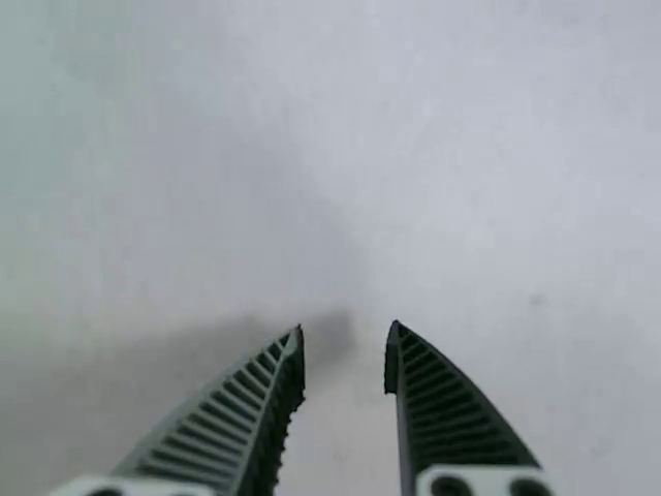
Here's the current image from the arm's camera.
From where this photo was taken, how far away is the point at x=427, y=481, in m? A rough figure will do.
0.07 m.

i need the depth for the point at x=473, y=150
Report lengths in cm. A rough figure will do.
15 cm.

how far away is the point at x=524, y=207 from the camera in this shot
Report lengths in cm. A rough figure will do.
15 cm.

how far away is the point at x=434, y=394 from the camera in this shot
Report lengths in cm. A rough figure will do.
10 cm.

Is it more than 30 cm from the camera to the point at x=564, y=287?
No.

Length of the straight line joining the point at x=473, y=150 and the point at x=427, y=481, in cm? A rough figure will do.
11 cm.

